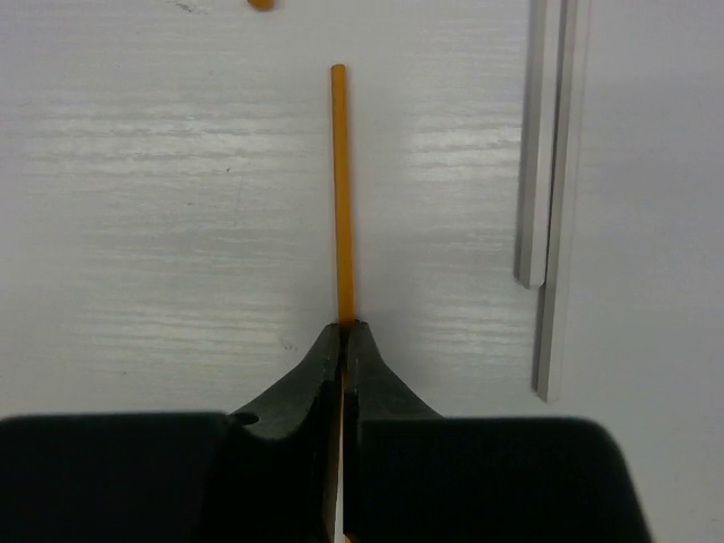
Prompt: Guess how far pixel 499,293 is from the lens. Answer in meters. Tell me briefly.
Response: Looking through the camera, pixel 499,293 is about 0.148 m away.

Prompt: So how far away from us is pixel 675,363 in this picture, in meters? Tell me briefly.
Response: From where the picture was taken, pixel 675,363 is about 0.154 m away.

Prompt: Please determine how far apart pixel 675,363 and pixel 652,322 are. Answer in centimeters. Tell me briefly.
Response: Between pixel 675,363 and pixel 652,322, the distance is 1.9 cm.

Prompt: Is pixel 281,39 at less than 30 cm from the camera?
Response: yes

